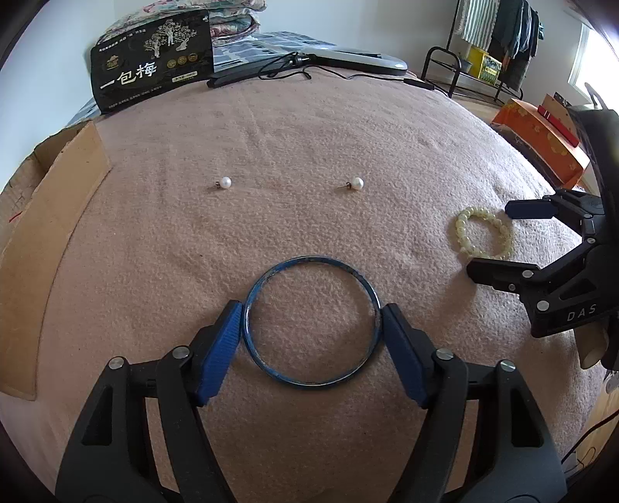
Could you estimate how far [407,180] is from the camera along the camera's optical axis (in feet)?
0.584

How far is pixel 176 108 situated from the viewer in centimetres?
25.4

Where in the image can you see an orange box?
[541,135]

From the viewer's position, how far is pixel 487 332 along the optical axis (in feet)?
0.359

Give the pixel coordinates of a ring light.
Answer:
(360, 61)

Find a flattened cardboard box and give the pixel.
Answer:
(50, 217)

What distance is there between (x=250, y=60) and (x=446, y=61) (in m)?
1.856

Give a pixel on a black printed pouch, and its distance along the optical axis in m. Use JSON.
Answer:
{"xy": [154, 73], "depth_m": 0.266}

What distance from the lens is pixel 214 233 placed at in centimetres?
13.9

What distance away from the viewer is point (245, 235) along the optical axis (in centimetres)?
14.0

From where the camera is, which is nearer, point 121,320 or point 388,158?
point 121,320

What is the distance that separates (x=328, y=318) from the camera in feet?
0.377

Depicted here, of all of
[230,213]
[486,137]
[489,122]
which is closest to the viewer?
[230,213]

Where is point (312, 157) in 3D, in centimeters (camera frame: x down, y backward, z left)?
(-7.1, -18.7, -0.2)

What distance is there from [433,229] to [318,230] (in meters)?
0.082

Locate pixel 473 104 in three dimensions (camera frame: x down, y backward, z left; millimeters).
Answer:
(-1195, -1417, -1396)

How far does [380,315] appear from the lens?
114 mm

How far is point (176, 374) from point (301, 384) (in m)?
0.057

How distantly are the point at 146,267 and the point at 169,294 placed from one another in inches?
1.07

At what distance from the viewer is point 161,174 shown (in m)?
0.171

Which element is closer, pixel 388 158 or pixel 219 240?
pixel 219 240

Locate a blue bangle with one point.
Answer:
[309,259]

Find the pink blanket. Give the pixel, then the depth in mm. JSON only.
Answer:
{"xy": [309, 135], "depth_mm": 208}
